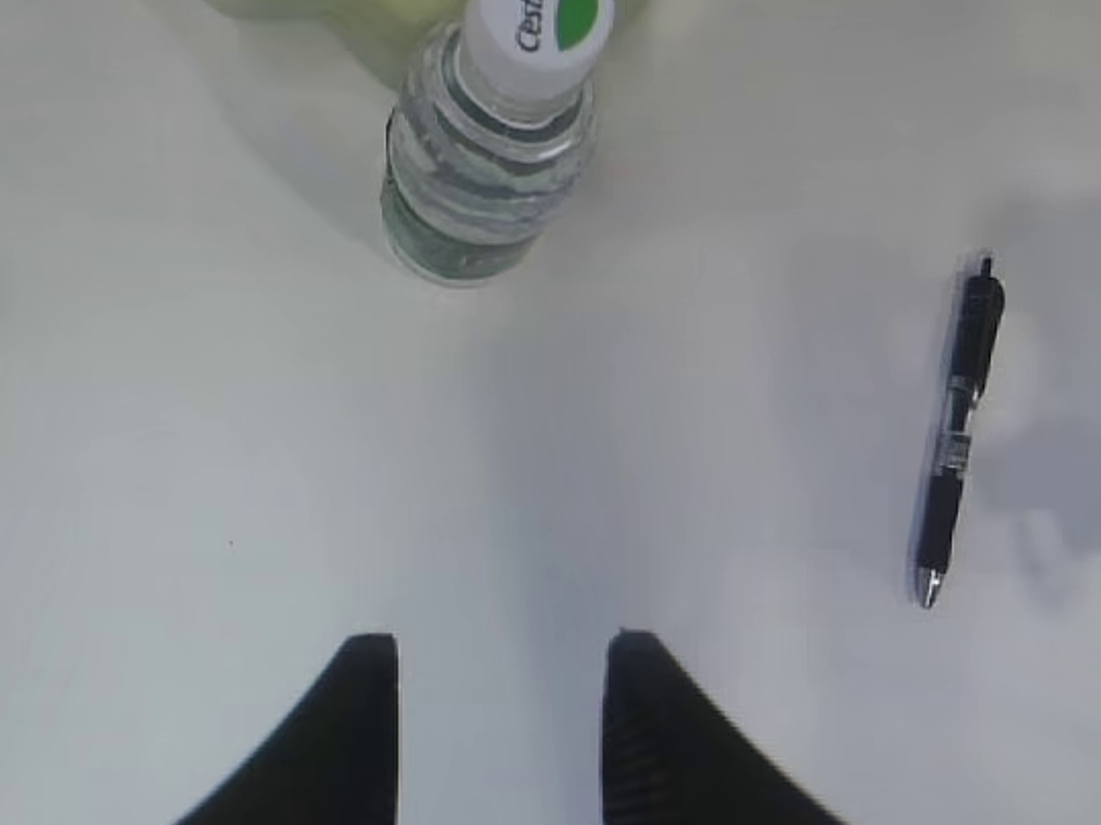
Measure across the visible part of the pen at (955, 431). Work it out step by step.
Actual size ≈ 14.6 cm
Endpoints: (919, 600), (992, 258)
Size in pixels = √((992 - 919)² + (600 - 258)²) = 350 px
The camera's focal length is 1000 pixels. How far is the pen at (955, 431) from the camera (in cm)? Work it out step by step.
Distance = focal length · actual size / size in pixels = 1000 · 14.6 / 350 = 41.7 cm
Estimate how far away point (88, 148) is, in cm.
38.1
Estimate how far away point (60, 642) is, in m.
0.37
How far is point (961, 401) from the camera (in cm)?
42.0
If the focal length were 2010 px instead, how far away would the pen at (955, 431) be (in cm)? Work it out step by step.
Distance = focal length · actual size / size in pixels = 2010 · 14.6 / 350 = 83.8 cm
